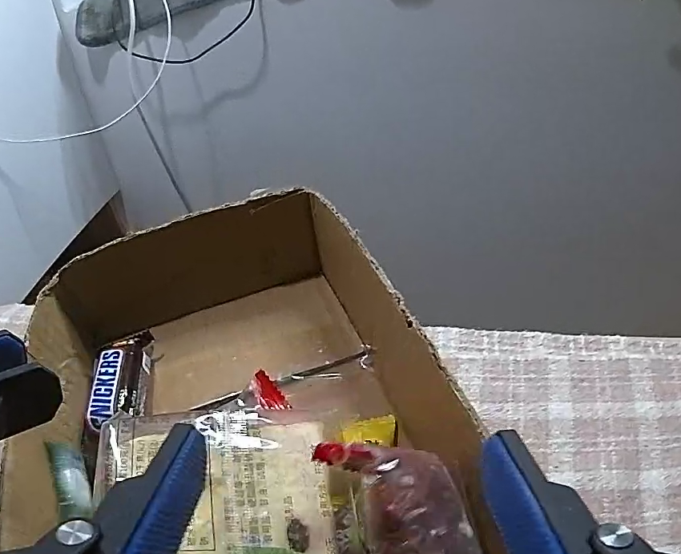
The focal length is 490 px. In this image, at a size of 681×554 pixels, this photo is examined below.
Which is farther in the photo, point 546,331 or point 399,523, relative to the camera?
point 546,331

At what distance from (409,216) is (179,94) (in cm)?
35.7

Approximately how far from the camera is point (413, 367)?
0.188 metres

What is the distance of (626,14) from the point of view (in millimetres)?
422

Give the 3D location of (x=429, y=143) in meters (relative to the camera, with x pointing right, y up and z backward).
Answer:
(0.109, 0.166, -0.590)

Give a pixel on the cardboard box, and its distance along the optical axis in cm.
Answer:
(385, 300), 20.2 cm

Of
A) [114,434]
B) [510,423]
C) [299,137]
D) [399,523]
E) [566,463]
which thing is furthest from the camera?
[299,137]

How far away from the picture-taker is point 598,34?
448 millimetres

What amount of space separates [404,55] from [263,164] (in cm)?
24.8

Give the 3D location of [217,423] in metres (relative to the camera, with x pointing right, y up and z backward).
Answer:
(-0.041, -0.049, -0.158)

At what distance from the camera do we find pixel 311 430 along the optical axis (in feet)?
0.542

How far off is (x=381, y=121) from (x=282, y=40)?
0.517 ft

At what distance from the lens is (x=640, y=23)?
16.65 inches

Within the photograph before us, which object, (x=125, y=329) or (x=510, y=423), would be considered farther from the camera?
(x=125, y=329)

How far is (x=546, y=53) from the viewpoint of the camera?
1.578 ft

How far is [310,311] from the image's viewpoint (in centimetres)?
27.7

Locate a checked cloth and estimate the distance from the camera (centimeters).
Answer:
[656, 428], 19.0 centimeters

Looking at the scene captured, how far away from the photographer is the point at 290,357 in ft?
0.828

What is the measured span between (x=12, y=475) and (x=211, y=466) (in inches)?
3.54
